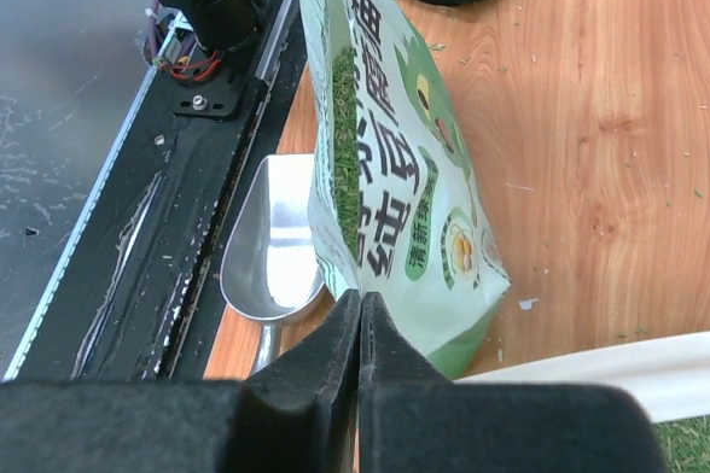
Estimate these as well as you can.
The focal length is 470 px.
Operator: Quick one, camera's view: which side of the metal scoop seen at column 272, row 281 is closer to the gripper, left or right?
Robot: right
Operator: From the camera's view, if a tape measure were pulled out from the gripper to reach the metal scoop seen at column 272, row 281, which way would it extend, right or left?
Robot: left
